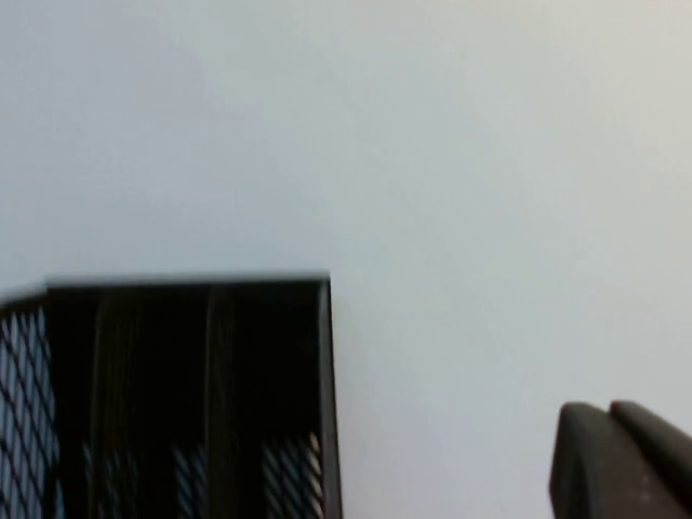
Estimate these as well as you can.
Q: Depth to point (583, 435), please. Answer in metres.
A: Looks like 0.102 metres.
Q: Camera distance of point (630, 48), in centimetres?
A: Its depth is about 55.3 centimetres.
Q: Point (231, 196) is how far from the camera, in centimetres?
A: I'd say 55.3 centimetres.
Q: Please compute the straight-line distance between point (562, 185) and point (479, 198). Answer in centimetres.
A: Around 7.2 centimetres, point to point.
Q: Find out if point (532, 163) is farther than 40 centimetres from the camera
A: yep
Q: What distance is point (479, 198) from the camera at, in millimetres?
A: It's about 562 millimetres away.
